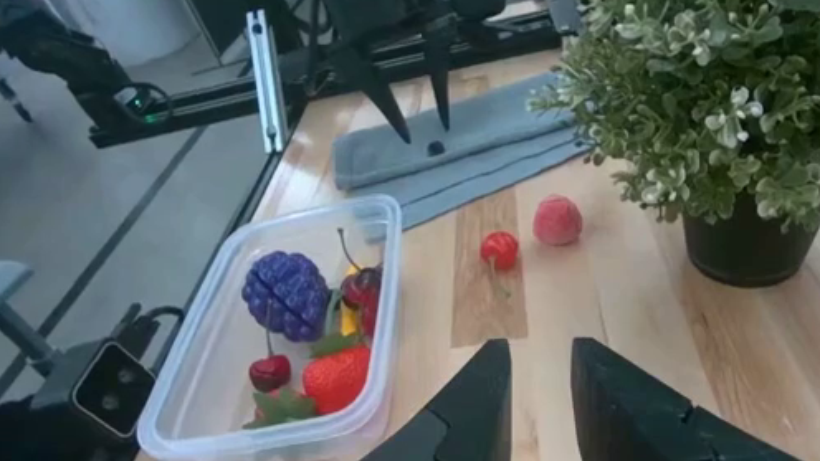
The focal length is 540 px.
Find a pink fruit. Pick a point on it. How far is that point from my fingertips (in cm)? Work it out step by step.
Where the fingertips would meet: at (541, 359), depth ~ 10.9 cm
Pink fruit: at (559, 220), depth ~ 34.8 cm
Ahead = object depth - fingertip depth = 34.8 - 10.9 = 23.9 cm
Right of the fingertips ~ 3.5 cm
Down from the fingertips ~ -4.9 cm
Distance = sqrt(ahead**2 + right**2 + down**2) = sqrt(23.9**2 + 3.5**2 + (-4.9)**2) = 24.6 cm
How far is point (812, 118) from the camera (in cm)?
19.3
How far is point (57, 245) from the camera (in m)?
2.30
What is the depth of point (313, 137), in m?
0.56
